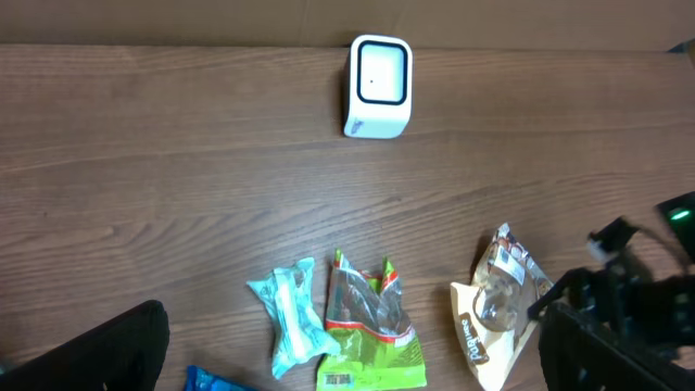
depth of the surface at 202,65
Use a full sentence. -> The camera sees the surface at 202,65 at a depth of 51.0 cm.
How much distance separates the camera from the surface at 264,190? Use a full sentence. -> In camera coordinates, the surface at 264,190 has a depth of 48.1 cm.
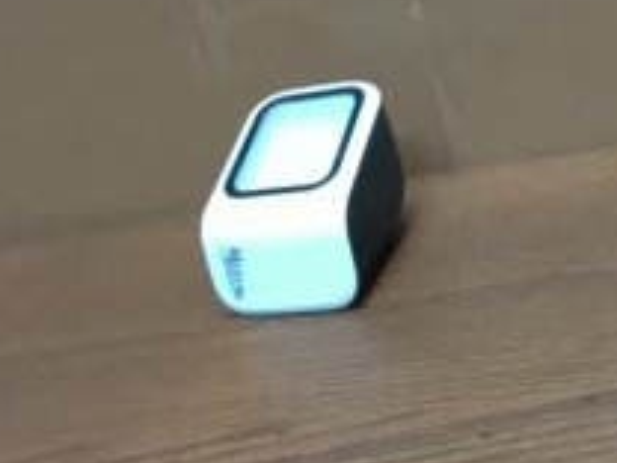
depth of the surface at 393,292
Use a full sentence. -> The camera sees the surface at 393,292 at a depth of 53.7 cm.
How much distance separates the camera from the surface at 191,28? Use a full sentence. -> In camera coordinates, the surface at 191,28 has a depth of 68.0 cm.
